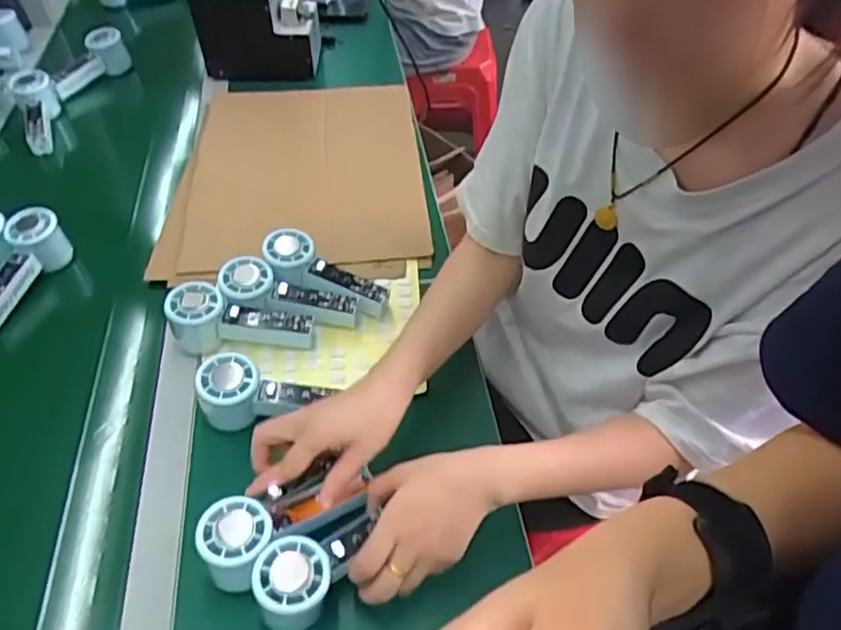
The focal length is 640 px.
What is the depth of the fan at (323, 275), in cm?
71.2
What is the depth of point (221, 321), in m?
0.653
